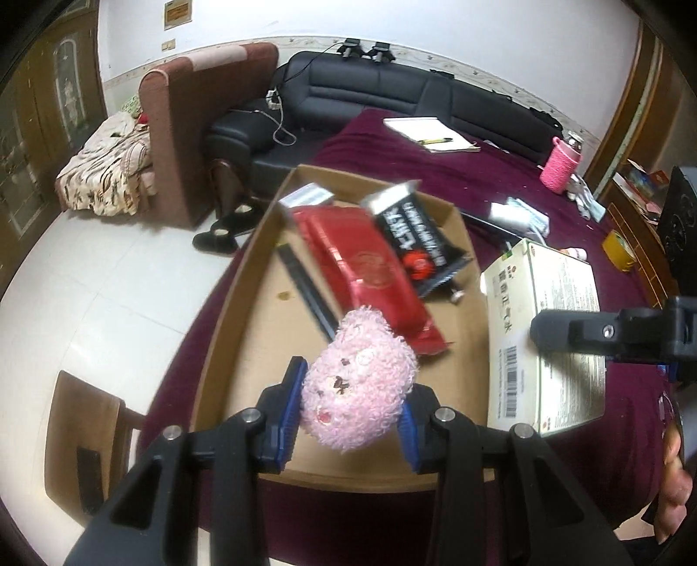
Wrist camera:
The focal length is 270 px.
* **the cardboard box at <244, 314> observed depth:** 20.4 cm.
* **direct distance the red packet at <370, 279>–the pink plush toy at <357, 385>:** 13.0 cm.
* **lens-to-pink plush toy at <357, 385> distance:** 9.3 cm.
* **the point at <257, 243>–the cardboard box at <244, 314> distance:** 6.1 cm.
